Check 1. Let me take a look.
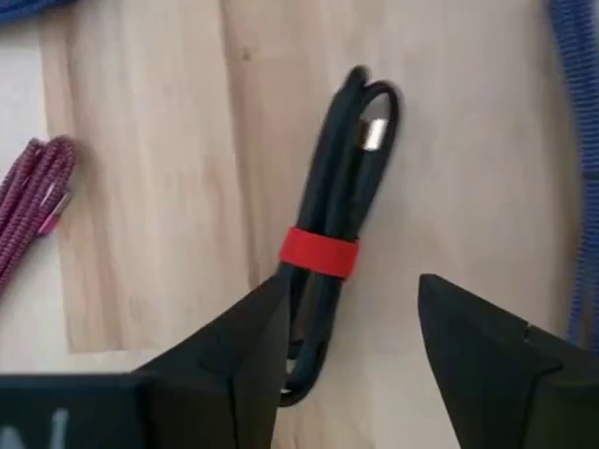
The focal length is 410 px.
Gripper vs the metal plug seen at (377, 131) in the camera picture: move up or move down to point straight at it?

Up

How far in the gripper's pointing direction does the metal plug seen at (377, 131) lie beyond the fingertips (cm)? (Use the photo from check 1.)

7.1 cm

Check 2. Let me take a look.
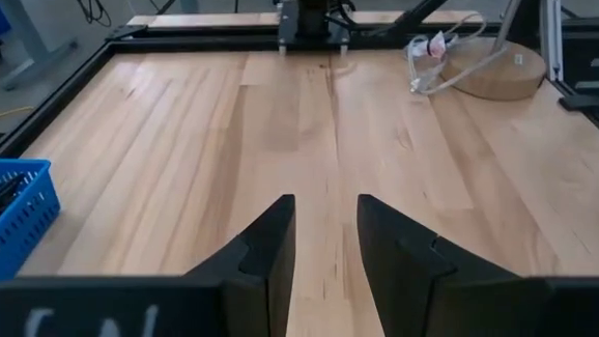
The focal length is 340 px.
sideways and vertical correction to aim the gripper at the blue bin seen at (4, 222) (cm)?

Left: 24.7 cm and down: 8.8 cm

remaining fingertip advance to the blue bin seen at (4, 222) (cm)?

13.5 cm

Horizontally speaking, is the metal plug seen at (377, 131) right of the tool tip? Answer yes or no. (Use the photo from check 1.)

Yes

